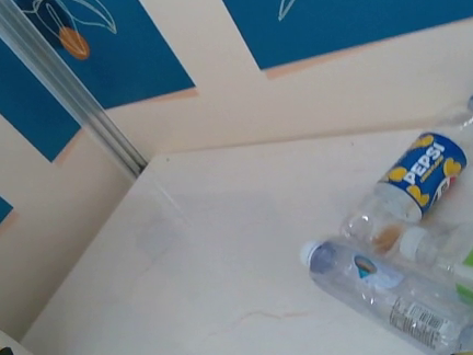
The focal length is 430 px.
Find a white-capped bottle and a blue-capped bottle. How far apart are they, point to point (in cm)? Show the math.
White-capped bottle: pixel (428, 316), depth: about 33.0 cm
Blue-capped bottle: pixel (431, 164), depth: about 42.5 cm
Gap in the image plane: about 13.7 cm
Depth gap = 42.5 - 33.0 = 9.5 cm
Total distance = sqrt(gap in the image plane^2 + depth gap^2) = sqrt(13.7^2 + 9.5^2) = 16.7 cm
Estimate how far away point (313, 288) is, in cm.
46.8
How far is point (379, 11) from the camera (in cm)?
45.8
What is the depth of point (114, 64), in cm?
71.8
